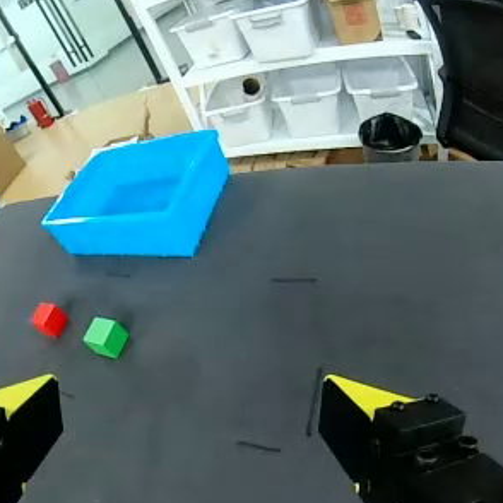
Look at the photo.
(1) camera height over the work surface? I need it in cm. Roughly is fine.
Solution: 27 centimetres
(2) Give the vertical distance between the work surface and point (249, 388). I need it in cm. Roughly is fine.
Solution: 0 centimetres
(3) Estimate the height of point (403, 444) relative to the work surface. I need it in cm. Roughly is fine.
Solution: 19 centimetres
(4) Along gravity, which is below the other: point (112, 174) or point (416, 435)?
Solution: point (112, 174)
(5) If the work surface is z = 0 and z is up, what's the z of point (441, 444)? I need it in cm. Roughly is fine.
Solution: 18 centimetres
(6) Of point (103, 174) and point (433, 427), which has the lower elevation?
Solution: point (103, 174)
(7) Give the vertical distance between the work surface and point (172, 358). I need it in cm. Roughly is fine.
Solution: 0 centimetres
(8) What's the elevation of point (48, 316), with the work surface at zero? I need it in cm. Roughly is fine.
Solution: 3 centimetres
